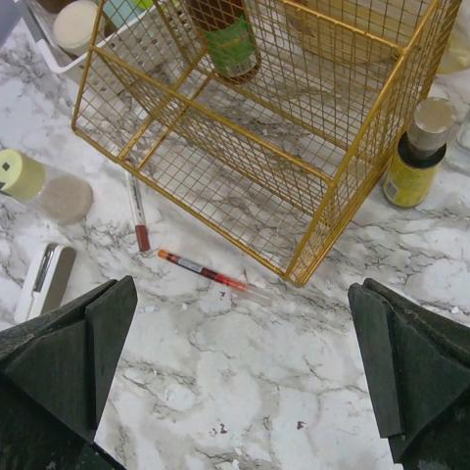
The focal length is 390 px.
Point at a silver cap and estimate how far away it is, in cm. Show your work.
Location: (432, 124)
Edge pixels: (419, 150), (442, 98)
Size in the image = √((442 − 419)² + (150 − 98)²) = 57 px
Physical size ≈ 3.8 cm
Distance = focal length × physical size / size in the image = 390 × 3.8 / 57 = 26.0 cm
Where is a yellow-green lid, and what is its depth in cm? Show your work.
Location: (14, 175)
Edge pixels: (7, 194), (23, 154)
Size in the image = √((23 − 7)² + (194 − 154)²) = 43 px
Physical size ≈ 4.4 cm
Distance = focal length × physical size / size in the image = 390 × 4.4 / 43 = 39.9 cm
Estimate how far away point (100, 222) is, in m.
0.478
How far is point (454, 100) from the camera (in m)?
0.413
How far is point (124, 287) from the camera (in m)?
0.141
